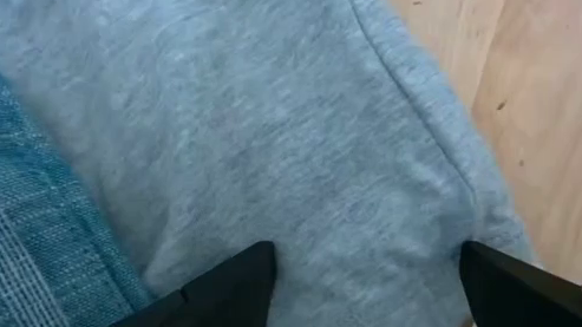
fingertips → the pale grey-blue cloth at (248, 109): 5.4 cm
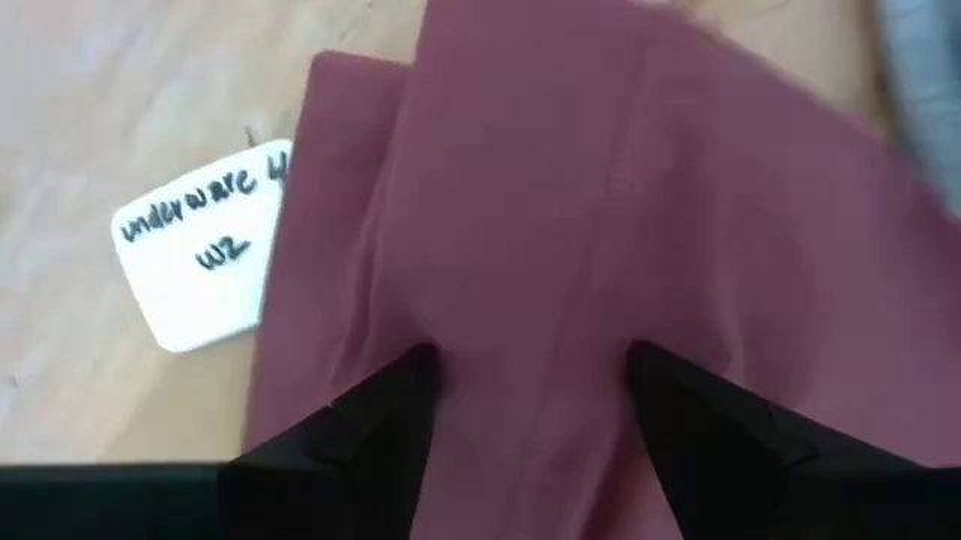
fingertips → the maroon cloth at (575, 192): 3.8 cm
